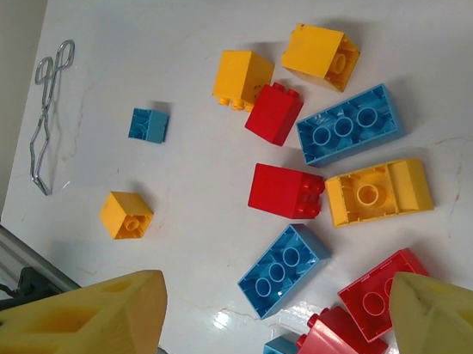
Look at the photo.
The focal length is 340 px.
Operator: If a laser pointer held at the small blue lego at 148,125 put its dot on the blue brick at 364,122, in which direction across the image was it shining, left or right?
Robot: Right.
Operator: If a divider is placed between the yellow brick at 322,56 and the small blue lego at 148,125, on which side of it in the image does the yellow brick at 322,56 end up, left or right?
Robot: Right.
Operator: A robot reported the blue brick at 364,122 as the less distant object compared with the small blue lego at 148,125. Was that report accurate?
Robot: Yes.
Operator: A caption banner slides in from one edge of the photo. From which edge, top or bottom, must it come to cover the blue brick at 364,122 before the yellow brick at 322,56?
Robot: Bottom.
